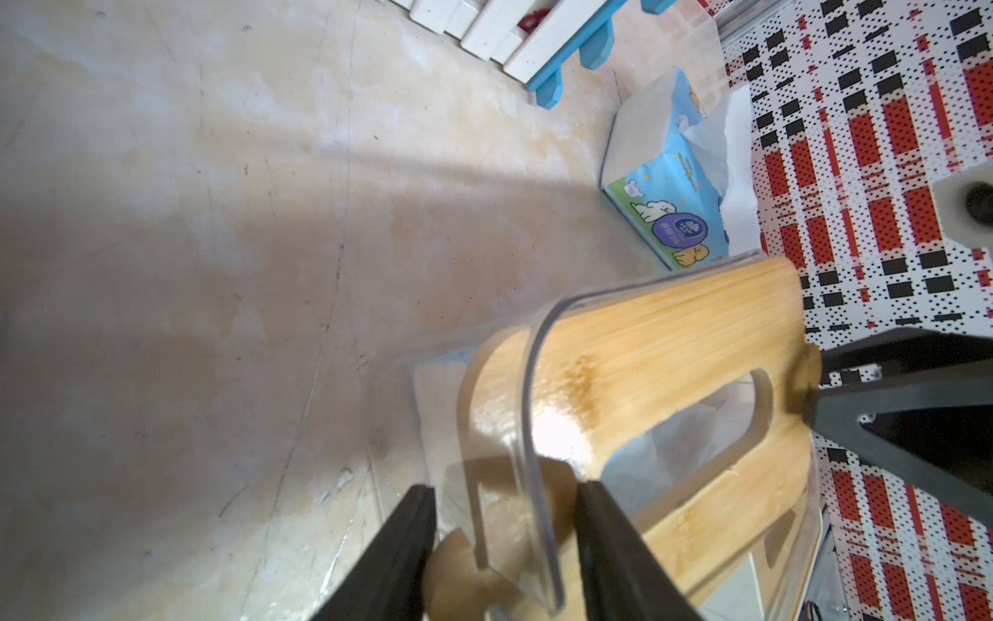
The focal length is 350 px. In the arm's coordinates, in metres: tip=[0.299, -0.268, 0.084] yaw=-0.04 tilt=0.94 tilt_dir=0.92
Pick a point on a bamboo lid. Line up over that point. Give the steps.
Bamboo lid: at (671, 332)
Spot straight below the gripper: (502, 504)
Error right in the picture ≈ 0.050 m
Error up in the picture ≈ 0.046 m
Picture right, in the arm's axes = (cos(yaw), sin(yaw)) = (cos(-0.04), sin(-0.04)) = (0.999, -0.040)
Picture up, in the arm's axes = (-sin(yaw), cos(yaw)) = (0.040, 0.999)
Move = error right × picture right + error up × picture up = 0.050 × (0.999, -0.040) + 0.046 × (0.040, 0.999) = (0.052, 0.044) m
New position = tip + move = (0.299, -0.268) + (0.052, 0.044) = (0.351, -0.224) m
Length of the move = √(0.052² + 0.044²) = 0.068 m
Lined up before moving (within 0.02 m)? 0.068 ≥ 0.02, so no
